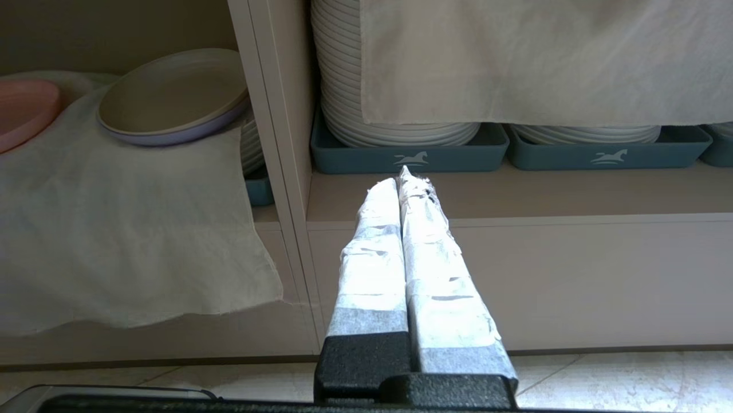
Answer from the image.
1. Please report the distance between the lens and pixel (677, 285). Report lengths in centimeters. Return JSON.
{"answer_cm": 54.7}
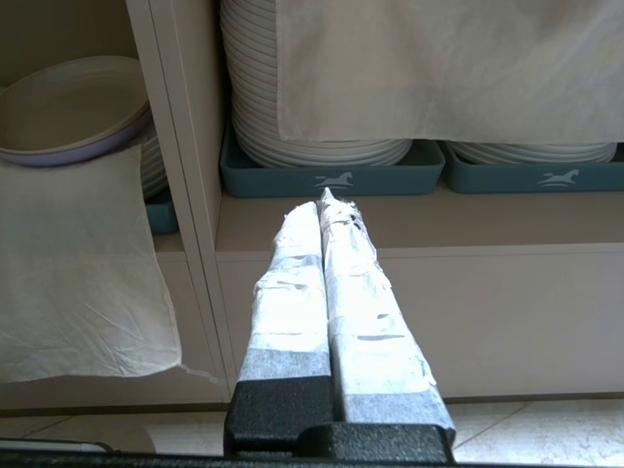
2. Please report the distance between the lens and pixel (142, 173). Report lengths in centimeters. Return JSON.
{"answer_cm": 42.0}
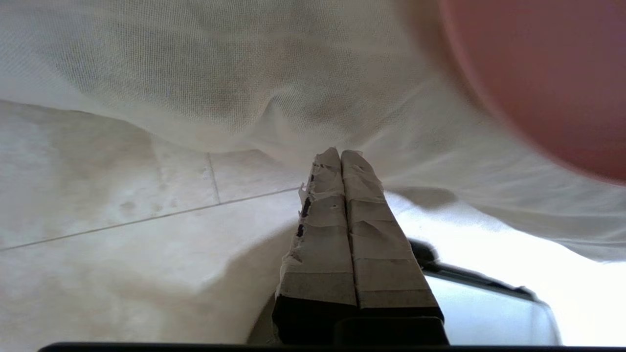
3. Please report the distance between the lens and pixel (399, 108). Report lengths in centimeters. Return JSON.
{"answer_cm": 14.7}
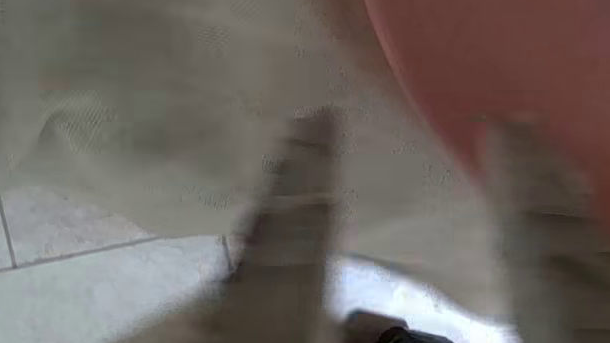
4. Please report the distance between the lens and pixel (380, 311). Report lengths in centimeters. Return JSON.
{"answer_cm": 67.1}
